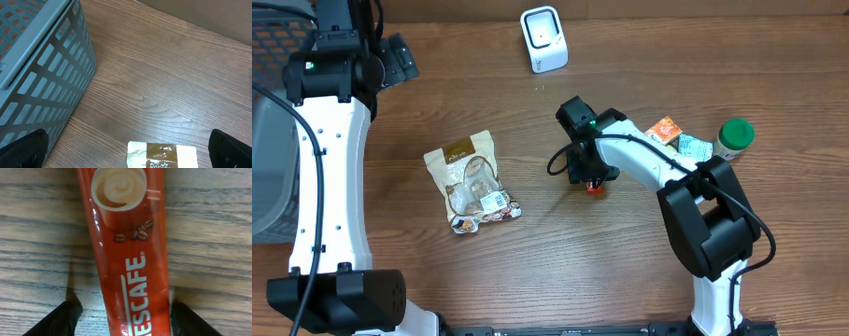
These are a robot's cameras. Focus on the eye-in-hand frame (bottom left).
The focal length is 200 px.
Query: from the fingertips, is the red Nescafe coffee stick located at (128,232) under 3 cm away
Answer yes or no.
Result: no
